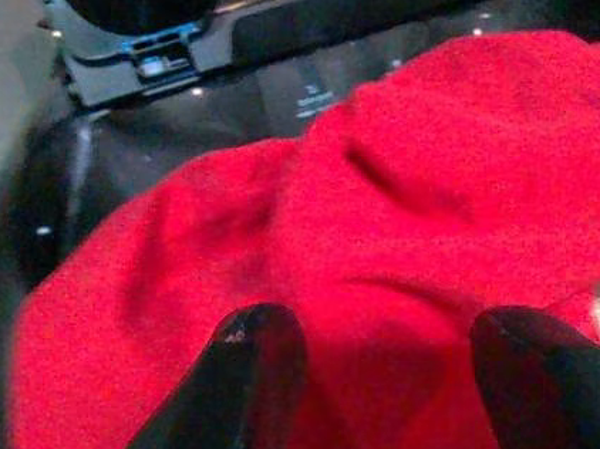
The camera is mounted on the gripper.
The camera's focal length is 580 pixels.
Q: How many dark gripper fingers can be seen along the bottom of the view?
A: There are two dark gripper fingers.
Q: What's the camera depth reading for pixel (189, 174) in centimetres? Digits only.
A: 16.7
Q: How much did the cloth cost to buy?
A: I can't tell the cloth's price from a photo.
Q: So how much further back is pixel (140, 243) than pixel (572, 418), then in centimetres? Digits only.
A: 9.0
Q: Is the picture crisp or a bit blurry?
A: Blurry and grainy
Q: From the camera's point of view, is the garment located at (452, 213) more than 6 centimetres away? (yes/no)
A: yes
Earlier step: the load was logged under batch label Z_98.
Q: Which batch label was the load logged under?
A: Z_98
